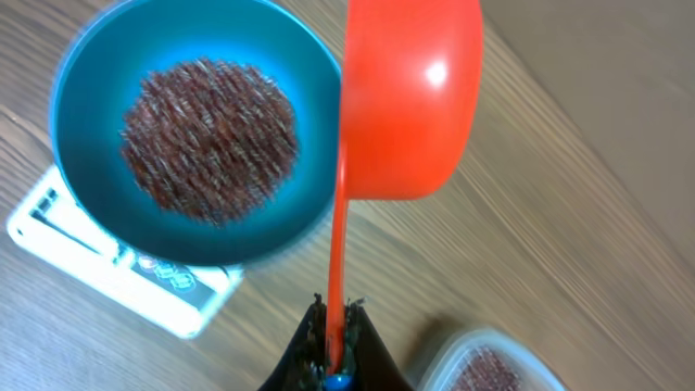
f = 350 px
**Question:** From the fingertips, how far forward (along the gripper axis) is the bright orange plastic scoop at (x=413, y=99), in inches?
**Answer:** About 0.8 in.

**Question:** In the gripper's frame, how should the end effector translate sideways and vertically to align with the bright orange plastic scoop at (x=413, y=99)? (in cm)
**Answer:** 1.7 cm right, 5.6 cm up.

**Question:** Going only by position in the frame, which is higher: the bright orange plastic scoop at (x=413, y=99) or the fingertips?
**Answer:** The bright orange plastic scoop at (x=413, y=99).

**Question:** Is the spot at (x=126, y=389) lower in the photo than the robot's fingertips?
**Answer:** Yes.

